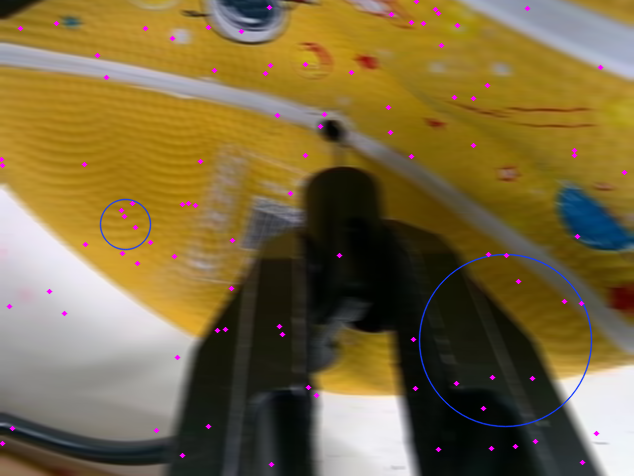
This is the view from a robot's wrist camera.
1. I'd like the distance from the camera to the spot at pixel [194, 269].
119 mm
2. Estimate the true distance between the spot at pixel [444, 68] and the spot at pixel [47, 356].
205 mm
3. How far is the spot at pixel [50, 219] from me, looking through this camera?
113 mm
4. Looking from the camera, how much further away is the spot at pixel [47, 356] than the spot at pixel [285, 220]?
89 mm
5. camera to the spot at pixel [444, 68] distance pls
72 mm
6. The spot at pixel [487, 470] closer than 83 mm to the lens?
yes
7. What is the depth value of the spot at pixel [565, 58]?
63 mm
